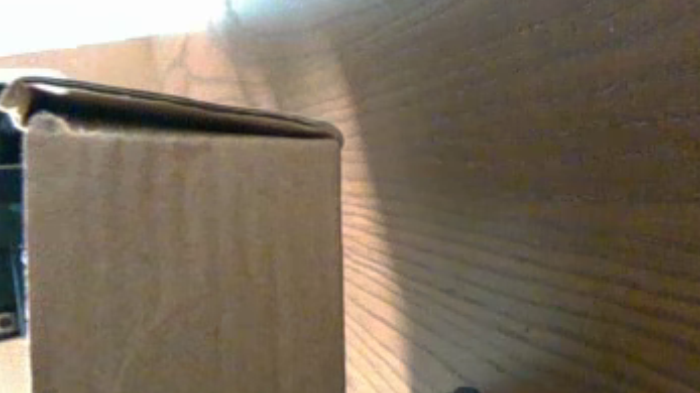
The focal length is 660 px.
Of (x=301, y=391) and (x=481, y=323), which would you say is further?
(x=481, y=323)

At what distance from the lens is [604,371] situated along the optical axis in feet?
0.514

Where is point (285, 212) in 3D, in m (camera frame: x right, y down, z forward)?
(-0.009, 0.002, 0.092)

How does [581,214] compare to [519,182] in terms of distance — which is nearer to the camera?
[581,214]

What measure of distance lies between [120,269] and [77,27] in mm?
894

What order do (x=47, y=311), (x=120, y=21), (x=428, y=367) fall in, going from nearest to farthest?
1. (x=47, y=311)
2. (x=428, y=367)
3. (x=120, y=21)

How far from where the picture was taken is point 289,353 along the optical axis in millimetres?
92

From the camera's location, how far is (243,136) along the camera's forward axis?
0.088m

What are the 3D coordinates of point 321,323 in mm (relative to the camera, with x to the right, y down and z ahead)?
(-4, 19, 97)

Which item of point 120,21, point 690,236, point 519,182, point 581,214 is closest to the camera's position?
point 690,236

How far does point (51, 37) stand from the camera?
2.985 feet

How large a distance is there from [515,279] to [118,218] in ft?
0.437

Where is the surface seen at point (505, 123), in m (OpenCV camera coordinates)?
(0.042, -0.019, 0.173)

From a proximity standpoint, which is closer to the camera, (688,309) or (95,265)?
(95,265)

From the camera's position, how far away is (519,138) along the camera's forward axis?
168 mm

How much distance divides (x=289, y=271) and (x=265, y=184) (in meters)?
0.013

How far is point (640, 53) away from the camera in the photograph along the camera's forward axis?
0.404 feet

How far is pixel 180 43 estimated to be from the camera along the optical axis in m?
0.702

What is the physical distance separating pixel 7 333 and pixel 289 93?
183 mm

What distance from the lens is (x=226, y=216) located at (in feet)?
0.283

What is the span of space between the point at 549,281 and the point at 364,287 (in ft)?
0.520

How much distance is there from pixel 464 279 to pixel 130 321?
5.96 inches

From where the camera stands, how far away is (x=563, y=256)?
0.531 ft
